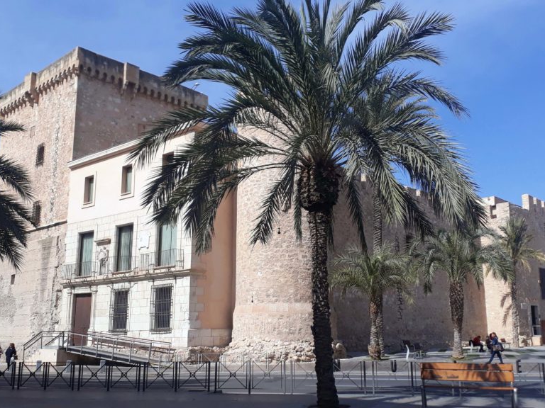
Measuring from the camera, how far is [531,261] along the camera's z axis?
36183mm

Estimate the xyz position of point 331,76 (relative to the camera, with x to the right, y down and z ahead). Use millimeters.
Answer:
(1019, -2214, 10281)

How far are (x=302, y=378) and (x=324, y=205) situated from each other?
7.33 meters

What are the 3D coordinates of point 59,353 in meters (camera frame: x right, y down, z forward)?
(-8.62, 6.07, 24.32)

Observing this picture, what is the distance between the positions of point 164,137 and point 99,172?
1750 cm

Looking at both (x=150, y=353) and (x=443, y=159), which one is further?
(x=150, y=353)

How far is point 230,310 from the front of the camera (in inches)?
962

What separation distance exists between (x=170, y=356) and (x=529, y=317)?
2229 centimetres

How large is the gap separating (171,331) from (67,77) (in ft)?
56.4

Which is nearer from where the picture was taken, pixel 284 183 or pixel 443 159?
pixel 443 159

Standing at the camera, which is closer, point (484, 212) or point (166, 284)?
point (484, 212)

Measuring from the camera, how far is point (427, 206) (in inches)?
1297

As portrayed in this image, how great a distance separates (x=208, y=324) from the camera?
23356 mm

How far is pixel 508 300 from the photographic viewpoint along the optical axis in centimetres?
3368

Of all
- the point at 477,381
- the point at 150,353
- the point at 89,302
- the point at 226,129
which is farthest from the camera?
the point at 89,302

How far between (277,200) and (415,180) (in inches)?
135

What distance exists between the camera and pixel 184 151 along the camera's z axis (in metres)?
11.5

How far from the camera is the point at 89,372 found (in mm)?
21857

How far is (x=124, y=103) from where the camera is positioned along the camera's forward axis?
34.6 metres

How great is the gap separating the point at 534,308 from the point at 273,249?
2088 centimetres

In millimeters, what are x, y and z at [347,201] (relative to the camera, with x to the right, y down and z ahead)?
(3295, -110, 25984)

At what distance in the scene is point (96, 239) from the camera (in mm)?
27096

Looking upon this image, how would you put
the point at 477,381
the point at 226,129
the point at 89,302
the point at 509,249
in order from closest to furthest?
the point at 477,381 → the point at 226,129 → the point at 89,302 → the point at 509,249
